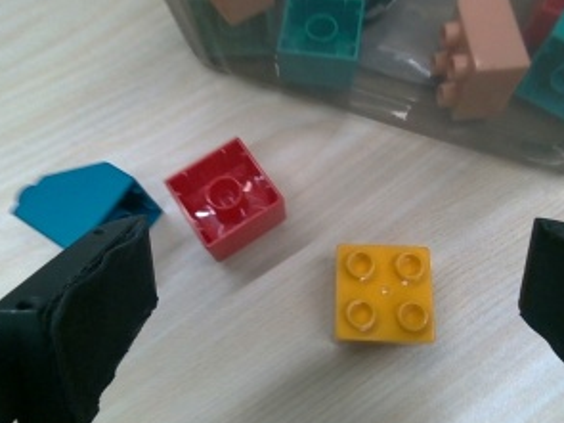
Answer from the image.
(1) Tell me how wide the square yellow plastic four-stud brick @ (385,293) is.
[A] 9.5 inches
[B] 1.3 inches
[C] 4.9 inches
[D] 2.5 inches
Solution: [B] 1.3 inches
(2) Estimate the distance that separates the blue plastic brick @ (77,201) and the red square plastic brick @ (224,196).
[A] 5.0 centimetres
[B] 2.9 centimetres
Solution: [A] 5.0 centimetres
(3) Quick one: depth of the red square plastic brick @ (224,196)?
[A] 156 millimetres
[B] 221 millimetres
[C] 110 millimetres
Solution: [A] 156 millimetres
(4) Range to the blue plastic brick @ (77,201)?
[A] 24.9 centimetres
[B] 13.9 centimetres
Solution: [B] 13.9 centimetres
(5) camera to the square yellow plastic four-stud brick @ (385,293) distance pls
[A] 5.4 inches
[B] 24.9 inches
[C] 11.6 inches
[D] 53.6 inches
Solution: [A] 5.4 inches
